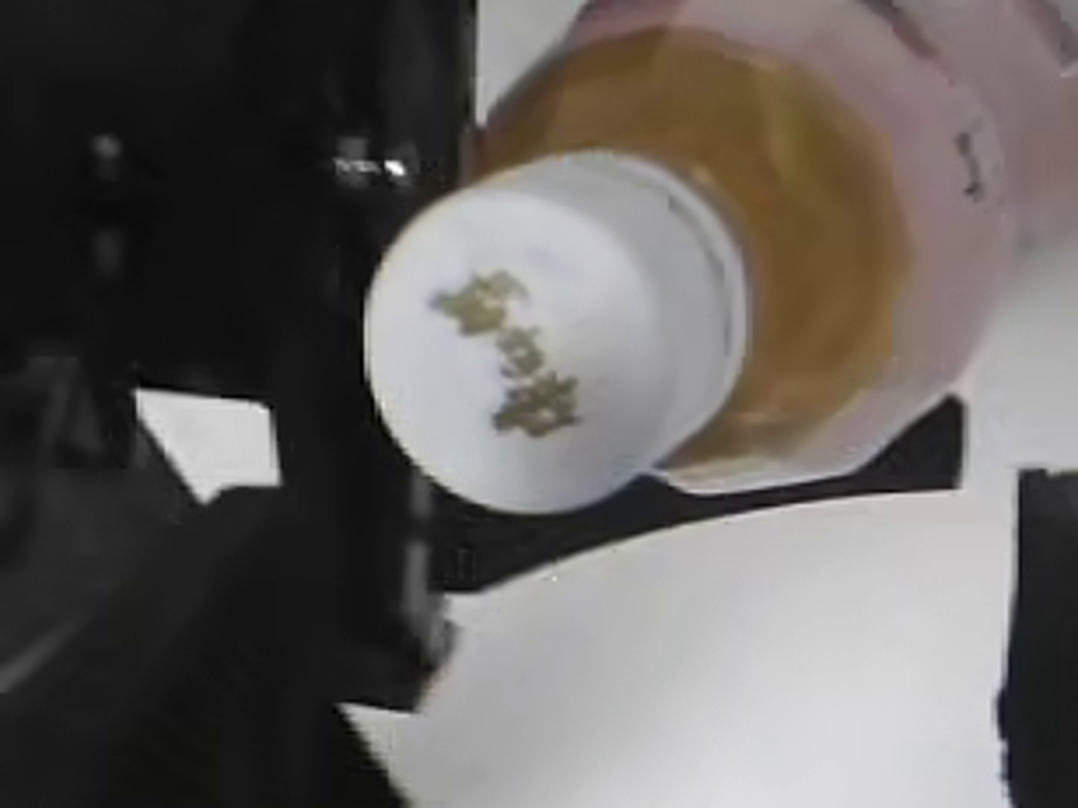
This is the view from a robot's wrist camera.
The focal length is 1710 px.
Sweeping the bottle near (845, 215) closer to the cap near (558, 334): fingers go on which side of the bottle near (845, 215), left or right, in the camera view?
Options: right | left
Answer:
right
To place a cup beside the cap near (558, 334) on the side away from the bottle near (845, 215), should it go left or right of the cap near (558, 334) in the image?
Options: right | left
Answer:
left
